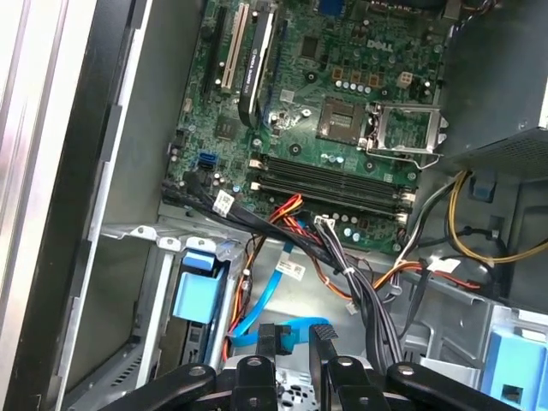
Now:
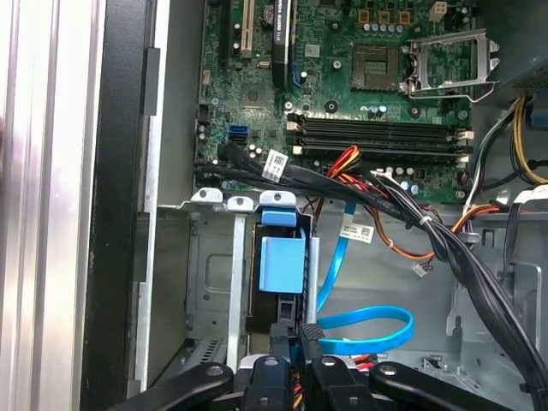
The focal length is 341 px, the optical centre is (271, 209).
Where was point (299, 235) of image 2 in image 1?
[216, 275]
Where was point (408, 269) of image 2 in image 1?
[341, 305]
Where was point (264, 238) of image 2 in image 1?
[184, 273]
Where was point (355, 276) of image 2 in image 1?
[293, 304]
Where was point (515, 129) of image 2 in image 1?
[451, 199]
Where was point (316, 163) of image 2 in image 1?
[271, 199]
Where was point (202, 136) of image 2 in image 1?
[174, 158]
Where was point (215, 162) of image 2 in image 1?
[180, 184]
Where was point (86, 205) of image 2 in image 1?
hidden
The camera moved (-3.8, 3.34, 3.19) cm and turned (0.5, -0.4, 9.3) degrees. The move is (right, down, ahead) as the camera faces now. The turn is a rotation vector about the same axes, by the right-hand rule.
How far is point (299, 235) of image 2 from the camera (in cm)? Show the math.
Same point in image 1: (216, 275)
Lens distortion: small
With the camera's turn undone = (216, 275) rotated by (-0.5, 0.4, -9.3) degrees = (230, 286)
Parallax in x = 230 − 299 = -69 px
Pixels from centre = 230 − 271 = -41 px
Depth = (focal length × move right − pixels from centre × move ahead) ÷ parallax = (341 × (-3.8) − (-41) × 3.19) ÷ (-69) = (-1295.8 − (-130.79)) ÷ (-69) = -1165.01 ÷ (-69) = 16.9 cm
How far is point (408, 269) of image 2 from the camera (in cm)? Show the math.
Same point in image 1: (341, 305)
Lens distortion: small
With the camera's turn undone = (341, 305) rotated by (-0.5, 0.4, -9.3) degrees = (359, 296)
Parallax in x = 359 − 408 = -49 px
Pixels from centre = 359 − 271 = 88 px
Depth = (focal length × move right − pixels from centre × move ahead) ÷ parallax = (341 × (-3.8) − 88 × 3.19) ÷ (-49) = (-1295.8 − 280.72) ÷ (-49) = -1576.52 ÷ (-49) = 32.2 cm
